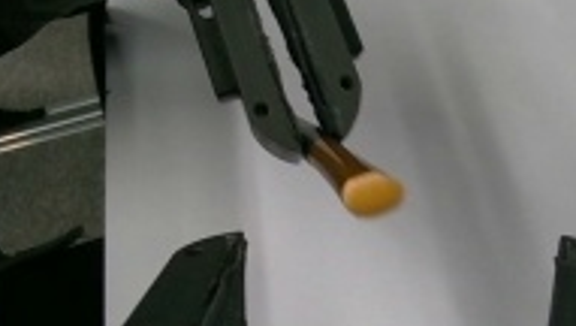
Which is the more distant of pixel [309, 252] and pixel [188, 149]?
Pixel [188, 149].
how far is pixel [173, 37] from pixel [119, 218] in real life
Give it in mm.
117mm.
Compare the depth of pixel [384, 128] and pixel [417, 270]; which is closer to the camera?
Pixel [417, 270].
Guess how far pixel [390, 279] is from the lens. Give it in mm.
252mm.
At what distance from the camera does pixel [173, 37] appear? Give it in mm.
373mm.
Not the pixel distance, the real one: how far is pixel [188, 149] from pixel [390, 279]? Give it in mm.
122mm.
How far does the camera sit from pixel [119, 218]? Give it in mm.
304mm.
